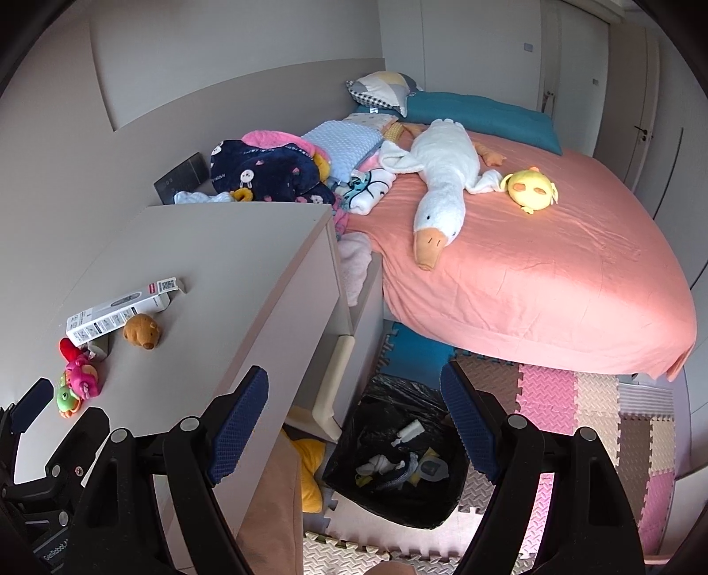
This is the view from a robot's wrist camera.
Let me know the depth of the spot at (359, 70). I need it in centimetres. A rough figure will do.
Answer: Somewhere near 143 cm.
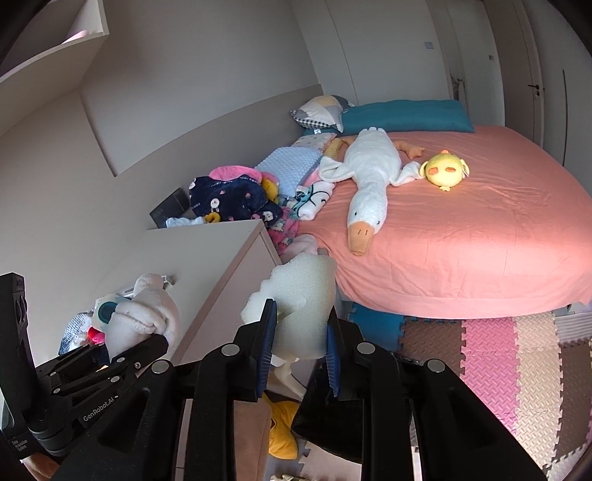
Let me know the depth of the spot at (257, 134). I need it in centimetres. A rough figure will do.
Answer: Somewhere near 128 cm.
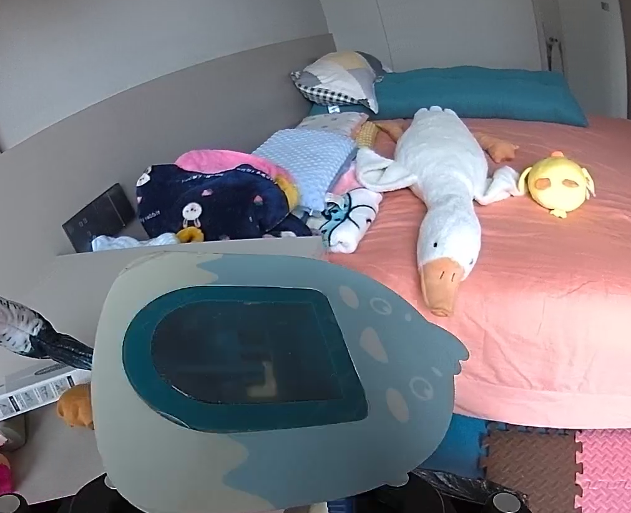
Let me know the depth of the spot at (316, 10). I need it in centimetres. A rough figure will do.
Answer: Somewhere near 229 cm.
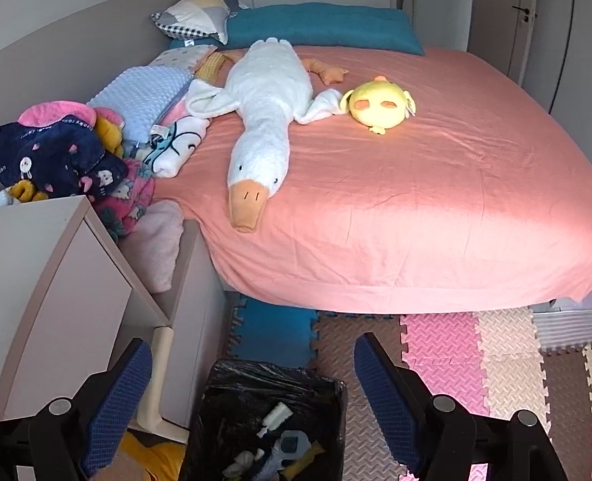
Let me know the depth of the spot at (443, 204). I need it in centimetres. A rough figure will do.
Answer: Somewhere near 72 cm.
